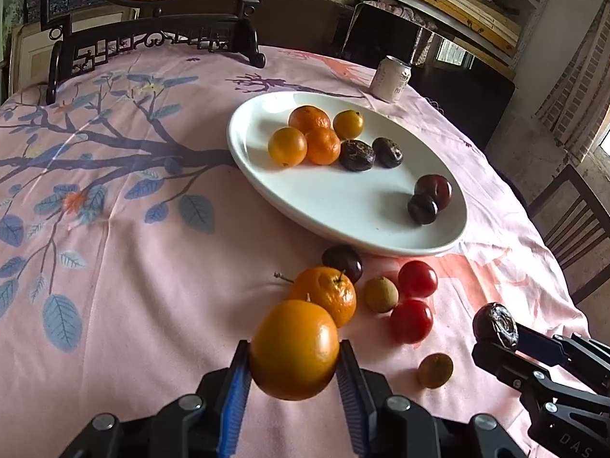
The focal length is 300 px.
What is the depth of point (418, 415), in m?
0.070
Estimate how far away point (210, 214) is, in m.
0.216
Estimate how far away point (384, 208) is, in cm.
26.6
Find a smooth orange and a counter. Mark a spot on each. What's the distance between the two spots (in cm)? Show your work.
Smooth orange: pixel (294, 349), depth ≈ 10.0 cm
Counter: pixel (100, 333), depth ≈ 14.5 cm
Gap across the image ≈ 11.4 cm
Depth gap = 14.5 - 10.0 = 4.5 cm
Distance = √(gap across the image² + depth gap²) = √(11.4² + 4.5²) = 12.3 cm
